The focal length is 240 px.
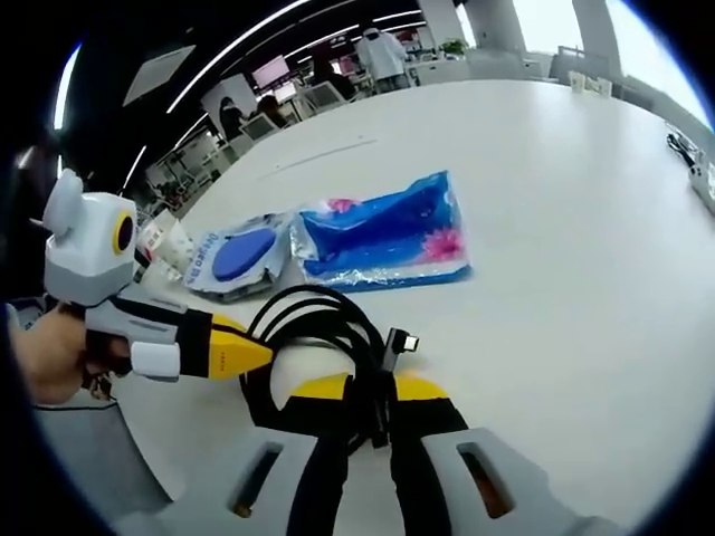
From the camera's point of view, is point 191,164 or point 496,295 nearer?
point 496,295

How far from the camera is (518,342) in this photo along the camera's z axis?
0.356 ft

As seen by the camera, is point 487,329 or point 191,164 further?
point 191,164

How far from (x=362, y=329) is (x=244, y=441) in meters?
0.108

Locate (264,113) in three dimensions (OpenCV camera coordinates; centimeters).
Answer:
(-120.1, -184.8, 207.9)

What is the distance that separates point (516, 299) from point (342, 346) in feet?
0.371

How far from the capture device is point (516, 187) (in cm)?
18.2

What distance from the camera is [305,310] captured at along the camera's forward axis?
0.174 m

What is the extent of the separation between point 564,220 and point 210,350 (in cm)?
27.0

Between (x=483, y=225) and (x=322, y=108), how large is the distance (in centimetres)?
283.7

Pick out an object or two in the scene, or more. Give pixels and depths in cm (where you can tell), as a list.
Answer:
- cable (324,324)
- blue tissue pack (385,235): 18.1 cm

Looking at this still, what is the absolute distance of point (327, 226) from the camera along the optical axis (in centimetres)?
18.9

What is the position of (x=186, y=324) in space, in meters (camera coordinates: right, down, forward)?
(-0.111, 0.032, 0.110)

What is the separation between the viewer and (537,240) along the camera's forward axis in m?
0.142

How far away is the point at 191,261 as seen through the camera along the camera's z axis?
0.284 m

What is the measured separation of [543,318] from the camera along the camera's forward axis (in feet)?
0.359

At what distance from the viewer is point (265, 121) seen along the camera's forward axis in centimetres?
214.2

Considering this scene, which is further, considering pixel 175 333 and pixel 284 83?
pixel 284 83
